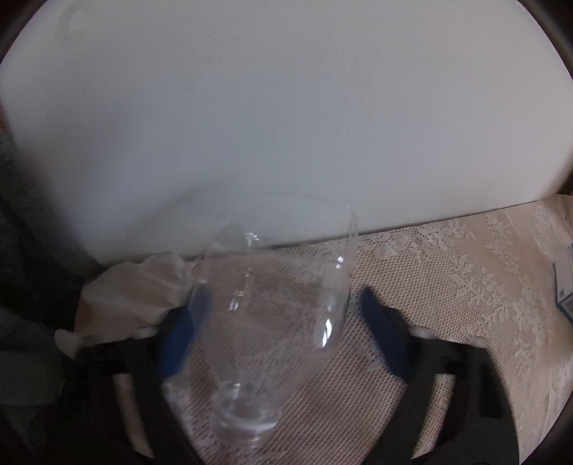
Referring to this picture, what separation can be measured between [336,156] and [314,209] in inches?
1.33

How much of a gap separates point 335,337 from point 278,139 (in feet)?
0.327

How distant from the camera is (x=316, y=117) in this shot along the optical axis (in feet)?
0.256

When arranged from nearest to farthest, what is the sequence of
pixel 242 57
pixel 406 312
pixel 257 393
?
pixel 242 57, pixel 257 393, pixel 406 312

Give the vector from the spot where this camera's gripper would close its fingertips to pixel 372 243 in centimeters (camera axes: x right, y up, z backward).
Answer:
(5.9, 2.8, -0.7)

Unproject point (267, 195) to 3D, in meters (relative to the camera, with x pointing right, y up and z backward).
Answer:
(-0.007, 0.018, -0.107)

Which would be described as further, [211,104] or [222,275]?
[222,275]

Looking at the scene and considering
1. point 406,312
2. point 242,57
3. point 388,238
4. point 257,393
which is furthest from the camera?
point 388,238

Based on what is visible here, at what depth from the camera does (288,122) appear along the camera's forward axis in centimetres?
7.9

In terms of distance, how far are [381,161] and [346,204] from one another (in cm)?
3.2

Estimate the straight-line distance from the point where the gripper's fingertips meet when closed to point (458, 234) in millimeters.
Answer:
145

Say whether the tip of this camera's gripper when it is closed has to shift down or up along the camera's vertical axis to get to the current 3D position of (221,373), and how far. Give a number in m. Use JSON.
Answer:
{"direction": "down", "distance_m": 0.036}

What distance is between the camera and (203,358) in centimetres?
10.1

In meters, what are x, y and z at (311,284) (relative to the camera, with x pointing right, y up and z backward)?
(0.017, -0.030, -0.124)

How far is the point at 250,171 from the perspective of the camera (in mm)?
95

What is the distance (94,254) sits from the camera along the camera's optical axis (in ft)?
0.403

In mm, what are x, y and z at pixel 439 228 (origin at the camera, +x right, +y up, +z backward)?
(121, 3, -140)

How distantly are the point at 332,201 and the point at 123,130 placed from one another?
108 mm

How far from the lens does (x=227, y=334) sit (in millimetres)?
106

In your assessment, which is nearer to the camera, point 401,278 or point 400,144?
point 400,144

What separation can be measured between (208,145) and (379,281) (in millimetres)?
116

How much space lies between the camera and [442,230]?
139 mm

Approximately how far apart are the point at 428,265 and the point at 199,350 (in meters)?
0.152

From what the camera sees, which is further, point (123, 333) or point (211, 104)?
point (123, 333)

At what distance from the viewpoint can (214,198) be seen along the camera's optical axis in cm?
10.4

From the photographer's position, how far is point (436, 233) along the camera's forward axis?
139 mm

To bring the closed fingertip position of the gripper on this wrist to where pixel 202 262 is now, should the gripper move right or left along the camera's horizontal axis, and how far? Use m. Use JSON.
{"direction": "left", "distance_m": 0.052}
